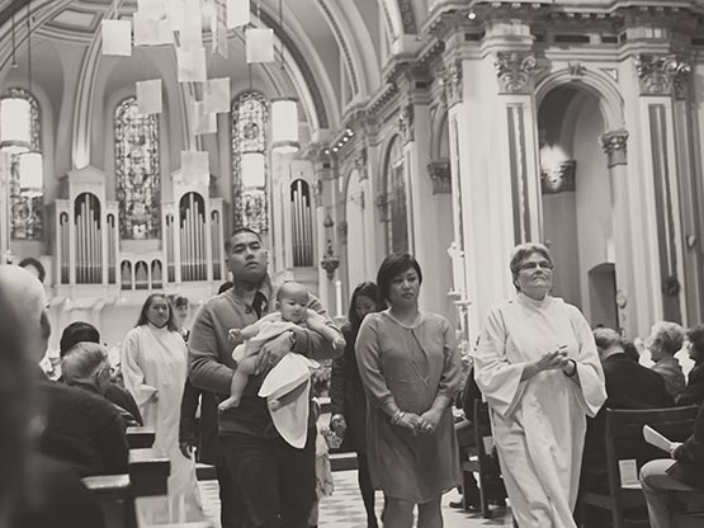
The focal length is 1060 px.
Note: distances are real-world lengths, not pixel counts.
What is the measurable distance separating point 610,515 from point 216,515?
3.58 m

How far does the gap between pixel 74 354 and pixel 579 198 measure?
47.2 feet

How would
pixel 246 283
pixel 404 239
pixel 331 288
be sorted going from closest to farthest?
pixel 246 283
pixel 404 239
pixel 331 288

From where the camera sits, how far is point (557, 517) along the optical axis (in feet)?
15.6

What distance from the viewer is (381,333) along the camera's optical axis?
481 cm

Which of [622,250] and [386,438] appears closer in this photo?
[386,438]

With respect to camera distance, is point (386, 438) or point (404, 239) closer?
point (386, 438)

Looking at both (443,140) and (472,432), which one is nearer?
(472,432)

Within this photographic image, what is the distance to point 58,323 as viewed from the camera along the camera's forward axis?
2562 cm

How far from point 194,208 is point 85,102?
368 centimetres

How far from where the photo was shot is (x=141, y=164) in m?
27.5

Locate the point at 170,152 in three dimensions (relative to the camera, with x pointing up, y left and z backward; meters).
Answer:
(2.87, 4.69, -27.33)

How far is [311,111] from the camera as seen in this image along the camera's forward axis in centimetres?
2407

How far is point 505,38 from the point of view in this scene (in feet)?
48.1

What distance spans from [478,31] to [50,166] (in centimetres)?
1462

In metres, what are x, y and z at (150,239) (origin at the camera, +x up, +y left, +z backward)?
(0.64, 5.21, -27.29)

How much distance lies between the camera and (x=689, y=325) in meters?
15.0

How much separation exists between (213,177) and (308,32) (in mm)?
5560

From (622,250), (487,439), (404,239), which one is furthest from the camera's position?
(404,239)

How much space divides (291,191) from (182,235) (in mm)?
3208

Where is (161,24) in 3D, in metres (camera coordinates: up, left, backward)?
(2.34, 1.87, -10.36)

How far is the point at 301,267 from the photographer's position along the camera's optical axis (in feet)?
81.9

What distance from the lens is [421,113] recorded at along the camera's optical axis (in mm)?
17712
